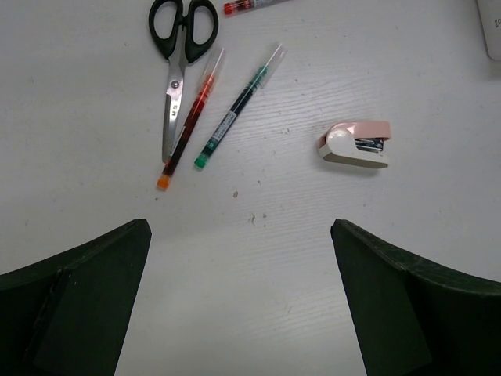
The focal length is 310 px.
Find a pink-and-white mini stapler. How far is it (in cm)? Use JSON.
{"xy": [354, 142], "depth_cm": 26.9}
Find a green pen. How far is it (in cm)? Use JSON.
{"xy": [261, 77], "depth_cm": 28.8}
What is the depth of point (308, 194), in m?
0.287
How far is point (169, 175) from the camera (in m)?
0.269
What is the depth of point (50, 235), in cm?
25.8
